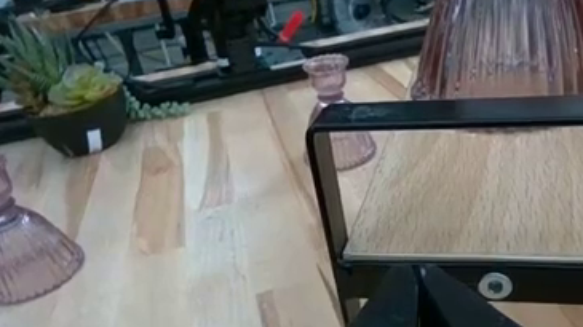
Looking through the camera, the point at (419, 276) is about 97 mm away.
From the look of it, the point at (120, 230) is 450 mm from the camera.
The range from the camera to the point at (168, 228) is 437 mm.
The estimated depth of the point at (45, 133) from the camera is 598 mm.
Compared with the point at (299, 326), the point at (264, 236) is farther from the lens by 95 mm.
The distance of the point at (293, 168) from the point at (45, 133) is about 282 mm.
